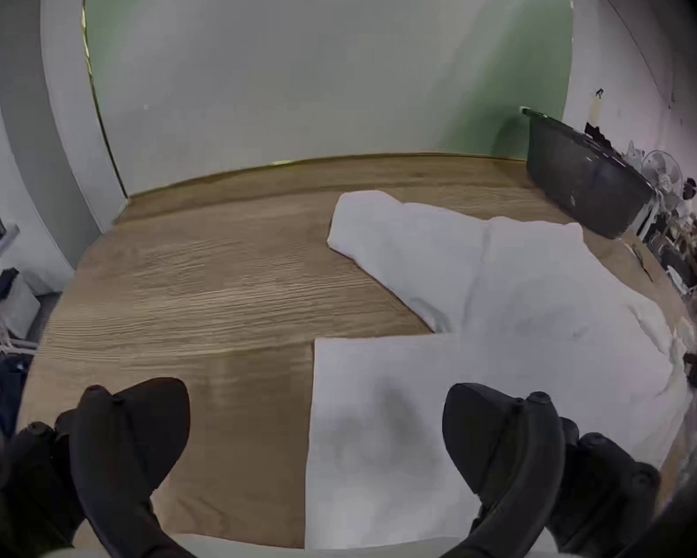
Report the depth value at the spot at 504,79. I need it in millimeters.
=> It's about 383 millimeters away.
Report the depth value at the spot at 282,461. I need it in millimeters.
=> It's about 121 millimeters away.
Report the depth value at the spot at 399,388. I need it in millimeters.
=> It's about 157 millimeters away.
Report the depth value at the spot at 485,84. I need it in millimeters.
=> It's about 386 millimeters away.
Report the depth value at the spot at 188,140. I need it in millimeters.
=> It's about 304 millimeters away.
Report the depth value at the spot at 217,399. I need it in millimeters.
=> It's about 140 millimeters away.
